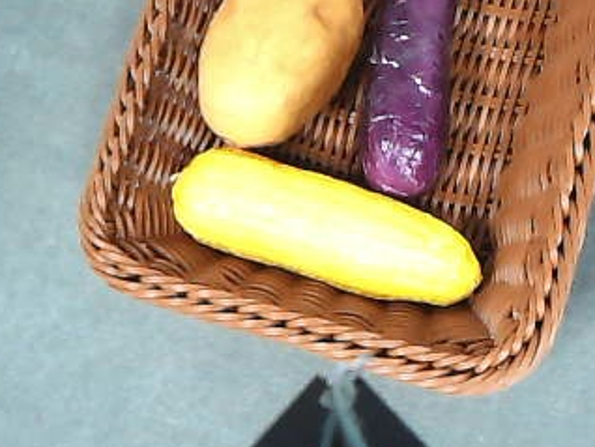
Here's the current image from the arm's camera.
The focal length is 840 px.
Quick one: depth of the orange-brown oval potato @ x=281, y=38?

0.329 m.

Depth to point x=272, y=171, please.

0.343 m.

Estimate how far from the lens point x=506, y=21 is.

0.375 m.

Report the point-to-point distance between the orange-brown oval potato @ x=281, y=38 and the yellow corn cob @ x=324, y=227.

0.075 m.

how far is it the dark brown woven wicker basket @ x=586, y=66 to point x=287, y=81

0.115 m.

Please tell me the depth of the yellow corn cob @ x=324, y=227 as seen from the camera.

0.332 m.

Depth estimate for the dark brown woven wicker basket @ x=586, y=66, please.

0.318 m.

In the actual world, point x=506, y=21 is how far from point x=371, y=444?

0.308 m.

